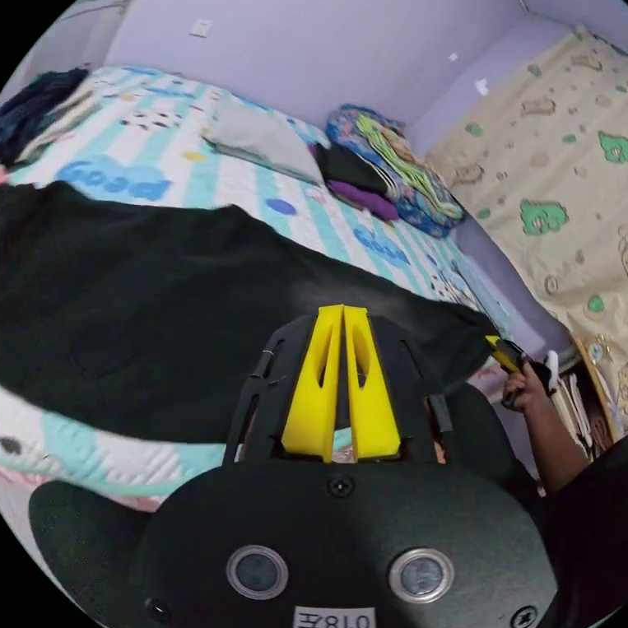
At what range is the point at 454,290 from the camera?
0.847 metres

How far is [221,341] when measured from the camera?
0.269 metres

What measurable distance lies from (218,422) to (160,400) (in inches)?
2.55

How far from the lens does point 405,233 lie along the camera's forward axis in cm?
95.2

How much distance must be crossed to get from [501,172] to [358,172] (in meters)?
0.919

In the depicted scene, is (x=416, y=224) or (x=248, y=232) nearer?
(x=248, y=232)

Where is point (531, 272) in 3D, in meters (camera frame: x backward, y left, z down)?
(-0.824, -1.088, -0.205)

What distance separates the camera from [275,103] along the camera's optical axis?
113.9 cm

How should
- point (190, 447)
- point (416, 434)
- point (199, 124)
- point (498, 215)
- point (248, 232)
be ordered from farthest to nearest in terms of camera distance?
point (498, 215) → point (199, 124) → point (248, 232) → point (190, 447) → point (416, 434)

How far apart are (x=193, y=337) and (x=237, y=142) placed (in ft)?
1.836

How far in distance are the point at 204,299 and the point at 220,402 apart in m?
0.129

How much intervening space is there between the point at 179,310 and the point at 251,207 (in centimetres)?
31.0

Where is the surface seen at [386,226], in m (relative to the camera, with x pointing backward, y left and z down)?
(-0.856, -0.284, -0.350)

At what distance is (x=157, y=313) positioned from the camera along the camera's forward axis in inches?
9.43

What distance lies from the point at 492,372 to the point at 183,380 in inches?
57.70

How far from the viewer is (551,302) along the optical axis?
75.2 cm

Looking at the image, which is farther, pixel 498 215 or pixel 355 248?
pixel 498 215

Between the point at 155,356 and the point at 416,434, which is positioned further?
the point at 155,356

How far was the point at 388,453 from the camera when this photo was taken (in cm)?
5.9

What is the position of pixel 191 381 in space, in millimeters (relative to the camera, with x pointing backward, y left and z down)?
(-227, 132, 71)

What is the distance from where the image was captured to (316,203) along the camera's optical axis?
2.091 ft

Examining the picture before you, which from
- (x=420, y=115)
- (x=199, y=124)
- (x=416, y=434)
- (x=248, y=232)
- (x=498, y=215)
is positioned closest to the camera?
(x=416, y=434)

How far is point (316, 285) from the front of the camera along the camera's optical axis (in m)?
0.408
